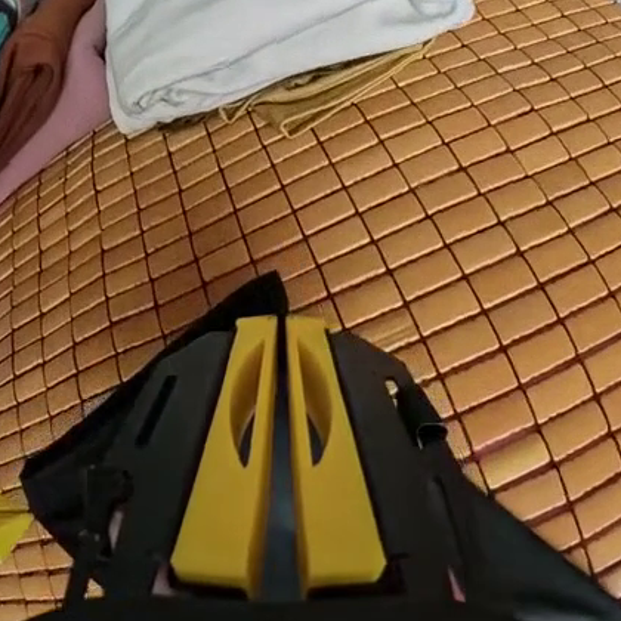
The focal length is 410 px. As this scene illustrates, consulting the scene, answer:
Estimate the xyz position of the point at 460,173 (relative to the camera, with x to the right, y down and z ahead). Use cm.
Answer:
(8.8, -7.9, 22.6)

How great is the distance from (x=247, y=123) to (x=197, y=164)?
0.047 meters

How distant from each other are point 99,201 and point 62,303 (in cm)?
8.6

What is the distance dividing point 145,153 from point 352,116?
164 mm

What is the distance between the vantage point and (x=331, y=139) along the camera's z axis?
25.5cm

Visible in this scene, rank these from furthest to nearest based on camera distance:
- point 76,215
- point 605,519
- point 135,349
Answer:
point 76,215 > point 135,349 > point 605,519

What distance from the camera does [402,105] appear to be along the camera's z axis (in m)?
0.252

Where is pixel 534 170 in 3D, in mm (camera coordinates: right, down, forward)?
(132, -81, 216)

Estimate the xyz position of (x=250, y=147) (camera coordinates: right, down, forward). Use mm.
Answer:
(-40, -113, 271)

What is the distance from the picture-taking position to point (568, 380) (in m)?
0.179

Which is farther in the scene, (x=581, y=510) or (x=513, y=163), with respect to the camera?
(x=513, y=163)

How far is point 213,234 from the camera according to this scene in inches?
10.06

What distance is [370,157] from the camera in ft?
0.800

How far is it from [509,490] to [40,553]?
11.44 inches

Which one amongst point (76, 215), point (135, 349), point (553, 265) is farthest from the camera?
point (76, 215)

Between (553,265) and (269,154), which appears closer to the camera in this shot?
(553,265)

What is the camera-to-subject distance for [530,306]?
195 millimetres

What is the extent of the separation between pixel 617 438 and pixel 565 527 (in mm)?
49

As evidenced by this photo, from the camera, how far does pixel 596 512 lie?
6.17 inches

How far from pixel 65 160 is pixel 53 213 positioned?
6.1cm

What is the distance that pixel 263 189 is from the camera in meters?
0.256

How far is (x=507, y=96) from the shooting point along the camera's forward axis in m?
0.235

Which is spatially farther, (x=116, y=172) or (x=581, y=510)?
(x=116, y=172)
